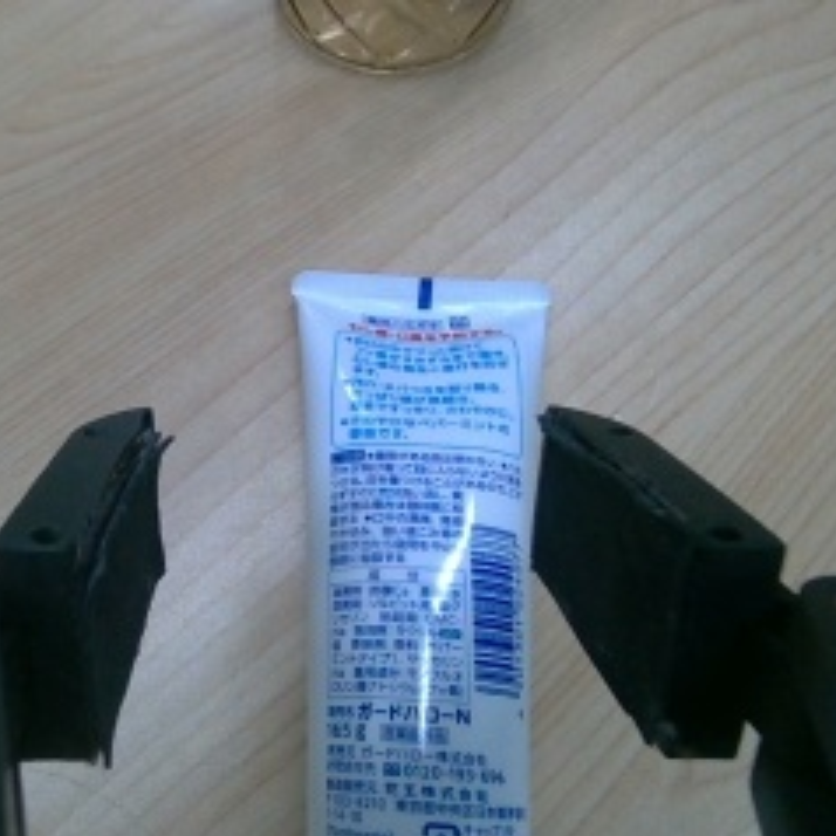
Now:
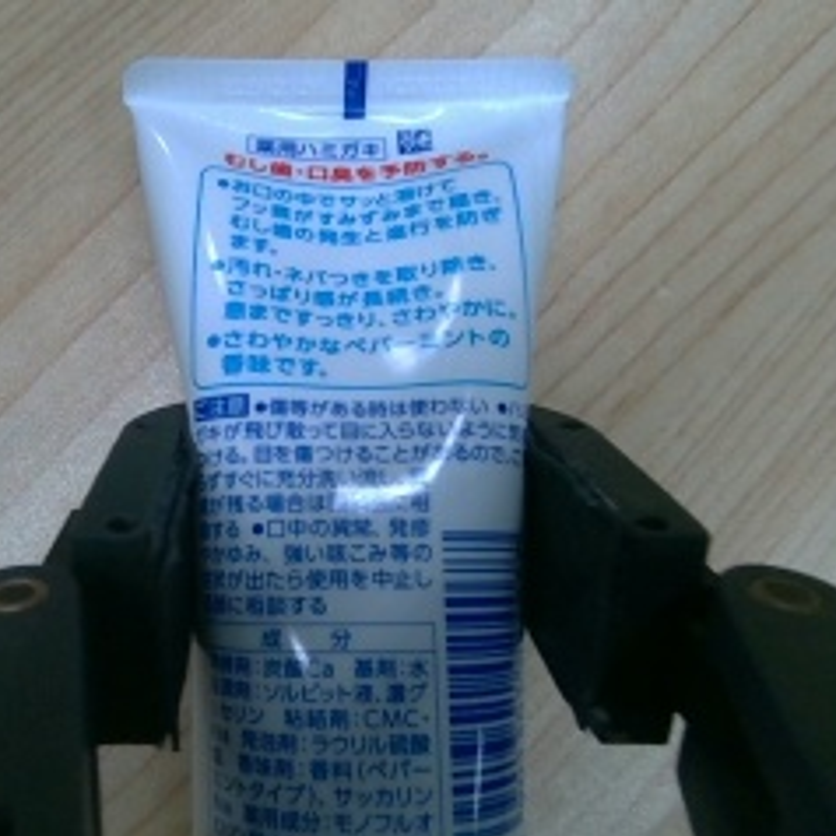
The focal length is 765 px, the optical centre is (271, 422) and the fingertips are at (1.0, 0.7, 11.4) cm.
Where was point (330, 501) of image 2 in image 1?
[408, 505]
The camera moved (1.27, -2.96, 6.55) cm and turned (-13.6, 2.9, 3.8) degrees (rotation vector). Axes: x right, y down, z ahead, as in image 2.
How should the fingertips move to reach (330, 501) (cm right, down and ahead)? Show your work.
In image 1: (408, 505)
Lens distortion: small
With the camera's turn undone = (408, 505) rotated by (13.6, -2.9, -3.8) degrees = (368, 315)
Shift in y = 315 - 501 = -186 px
Pixels from centre = 315 - 422 = -107 px
Depth = (focal length * move down - pixels from centre * move ahead) / shift = (765 * (-2.96) - (-107) * 6.55) / (-186) = (-2264.4 - (-700.85)) / (-186) = -1563.55 / (-186) = 8.4 cm
Right of the camera = (x - centre x) * depth / focal length = (330 - 271) * 8.4 / 765 = 0.6 cm
Down from the camera = (y - centre y) * depth / focal length = (501 - 422) * 8.4 / 765 = 0.9 cm
Offset = (right, down, depth) - fingertips = (0.6, 0.9, 8.4) - (1.0, 0.7, 11.4) = (-0.4, 0.2, -3.0) cm
Between the fingers? maybe
